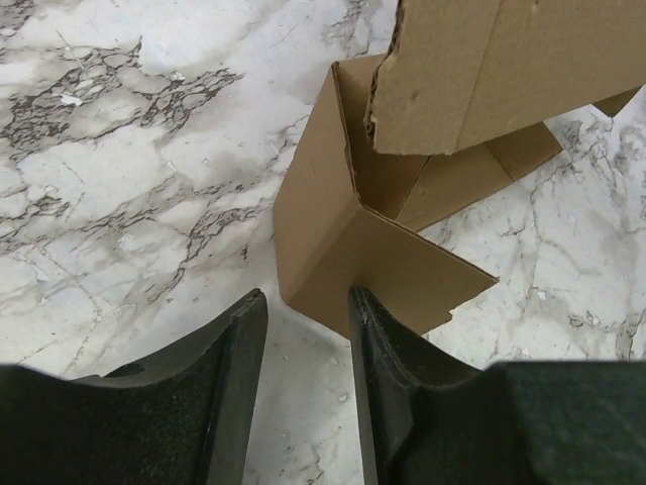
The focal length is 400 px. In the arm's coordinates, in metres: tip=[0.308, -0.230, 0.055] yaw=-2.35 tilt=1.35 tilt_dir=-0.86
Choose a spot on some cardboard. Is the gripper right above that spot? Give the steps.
Cardboard: at (474, 71)
Going straight down, the gripper lands at: (307, 297)
Error right in the picture ≈ 0.010 m
Error up in the picture ≈ 0.023 m
Picture right, in the arm's axes = (cos(yaw), sin(yaw)) = (cos(-2.35), sin(-2.35)) = (-0.703, -0.711)
Picture up, in the arm's axes = (-sin(yaw), cos(yaw)) = (0.711, -0.703)
Move = error right × picture right + error up × picture up = 0.010 × (-0.703, -0.711) + 0.023 × (0.711, -0.703) = (0.009, -0.023) m
Target = tip + move = (0.308, -0.230) + (0.009, -0.023) = (0.317, -0.253) m
Length of the move = √(0.009² + (-0.023)²) = 0.025 m
Lined up (within 0.02 m)? 0.025 ≥ 0.02, so no
